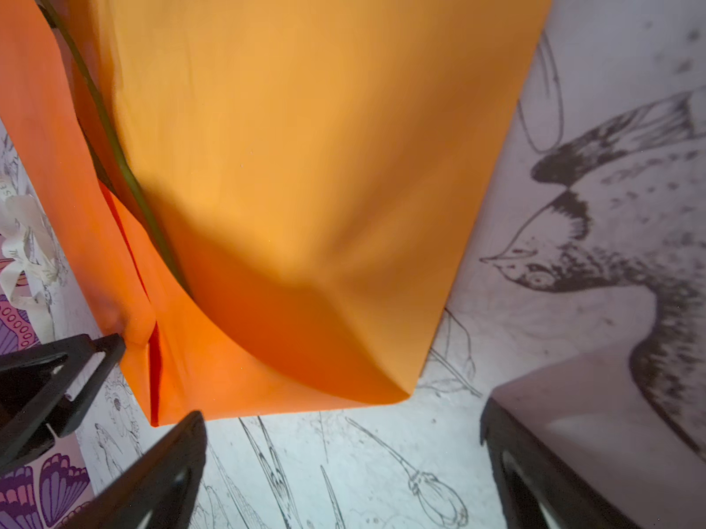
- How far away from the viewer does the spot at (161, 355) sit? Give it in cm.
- About 22.8 centimetres.
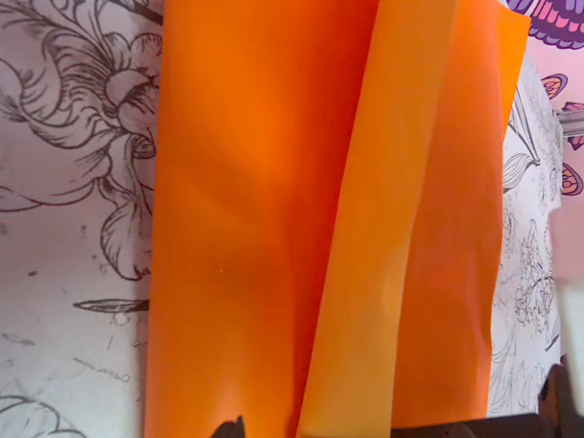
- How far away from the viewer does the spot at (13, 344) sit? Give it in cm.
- About 12.4 centimetres.
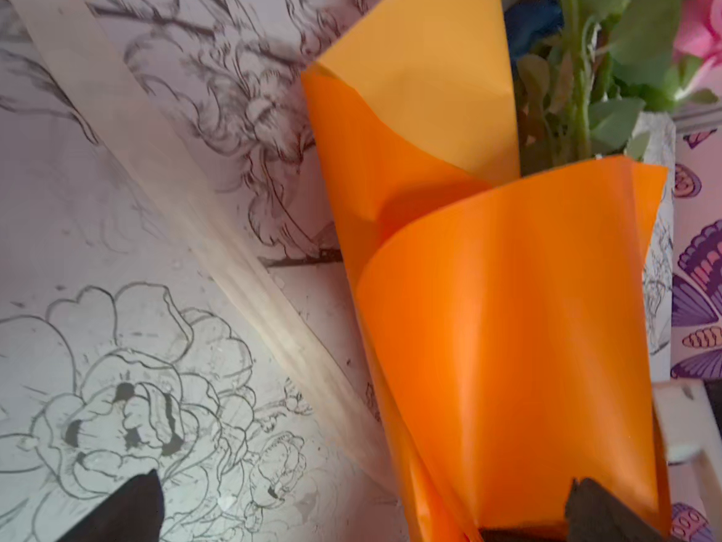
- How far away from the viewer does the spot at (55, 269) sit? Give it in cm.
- About 14.4 centimetres.
